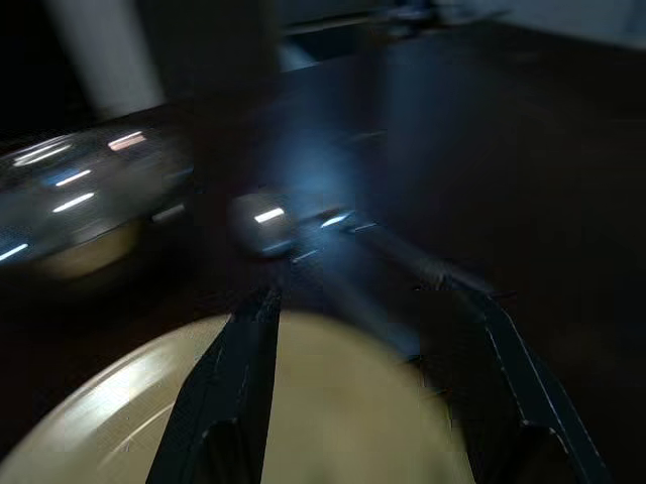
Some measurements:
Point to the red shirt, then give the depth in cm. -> red shirt not found
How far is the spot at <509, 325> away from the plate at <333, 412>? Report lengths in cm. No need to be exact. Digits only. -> 14
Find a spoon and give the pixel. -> <264, 221>
